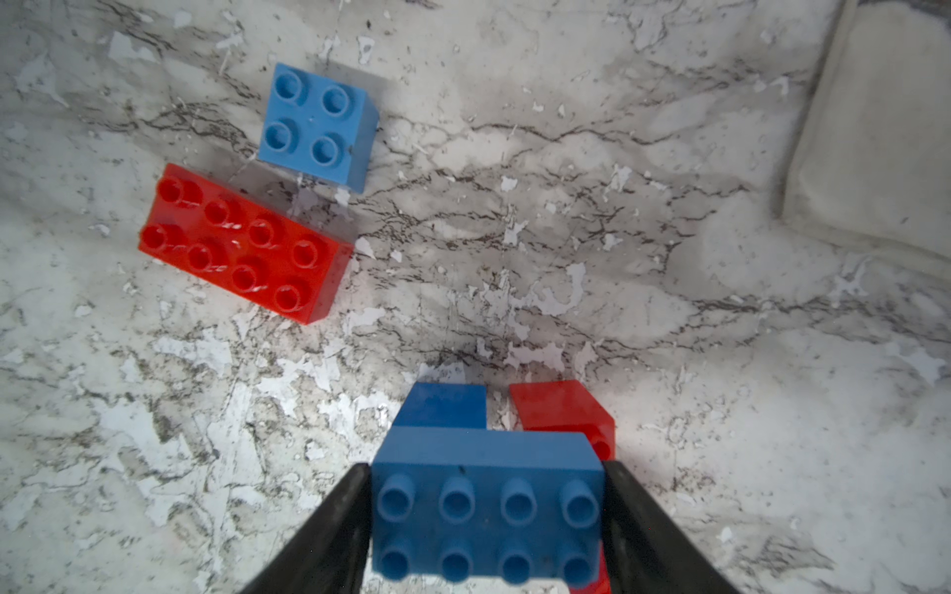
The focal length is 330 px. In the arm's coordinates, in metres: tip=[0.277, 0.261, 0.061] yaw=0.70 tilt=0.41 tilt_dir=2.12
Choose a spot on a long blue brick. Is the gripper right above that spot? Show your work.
Long blue brick: pixel (441, 405)
Where the gripper would land: (480, 485)
Gap right in the picture ≈ -0.012 m
Gap up in the picture ≈ 0.012 m
Picture right, in the arm's axes = (cos(yaw), sin(yaw)) = (cos(0.70), sin(0.70)) = (0.765, 0.644)
Picture up, in the arm's axes = (-sin(yaw), cos(yaw)) = (-0.644, 0.765)
Move = gap right * picture right + gap up * picture up = -0.012 * (0.765, 0.644) + 0.012 * (-0.644, 0.765) = (-0.017, 0.001) m
Goal = tip + move = (0.277, 0.261) + (-0.017, 0.001) = (0.260, 0.262) m
Length of the move = sqrt((-0.017)^2 + 0.001^2) = 0.017 m
Lined up (within 0.02 m)? 0.017 < 0.02, so yes
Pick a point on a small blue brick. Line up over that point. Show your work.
Small blue brick: pixel (322, 118)
Where the gripper would land: (480, 485)
Gap right in the picture ≈ -0.055 m
Gap up in the picture ≈ 0.107 m
Picture right, in the arm's axes = (cos(yaw), sin(yaw)) = (cos(0.70), sin(0.70)) = (0.765, 0.644)
Picture up, in the arm's axes = (-sin(yaw), cos(yaw)) = (-0.644, 0.765)
Move = gap right * picture right + gap up * picture up = -0.055 * (0.765, 0.644) + 0.107 * (-0.644, 0.765) = (-0.111, 0.046) m
Goal = tip + move = (0.277, 0.261) + (-0.111, 0.046) = (0.166, 0.307) m
Length of the move = sqrt((-0.111)^2 + 0.046^2) = 0.120 m
Lined up to begin with (within 0.02 m)? 0.120 >= 0.02, so no
